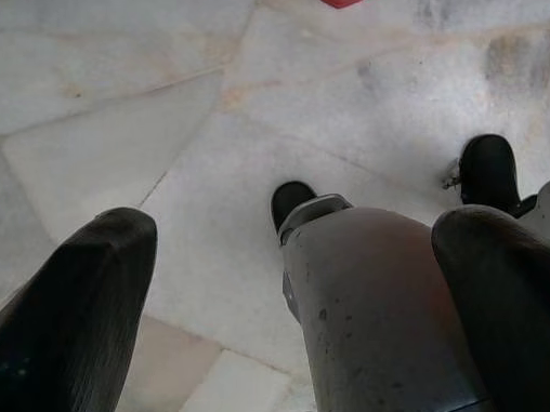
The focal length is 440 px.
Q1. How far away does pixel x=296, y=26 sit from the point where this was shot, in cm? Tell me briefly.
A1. The camera is separated from pixel x=296, y=26 by 58.4cm.

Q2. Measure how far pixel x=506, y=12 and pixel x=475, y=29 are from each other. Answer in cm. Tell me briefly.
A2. distance from pixel x=506, y=12 to pixel x=475, y=29 is roughly 4.6cm

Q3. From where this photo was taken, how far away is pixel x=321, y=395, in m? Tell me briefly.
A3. The estimated depth of pixel x=321, y=395 from the camera is 0.115m.

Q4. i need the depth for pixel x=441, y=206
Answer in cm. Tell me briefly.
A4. The camera sees pixel x=441, y=206 at a depth of 61.0cm.

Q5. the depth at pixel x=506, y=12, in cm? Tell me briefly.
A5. Pixel x=506, y=12 appears at a camera distance of 58.5cm.

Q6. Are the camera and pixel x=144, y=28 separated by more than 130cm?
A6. No

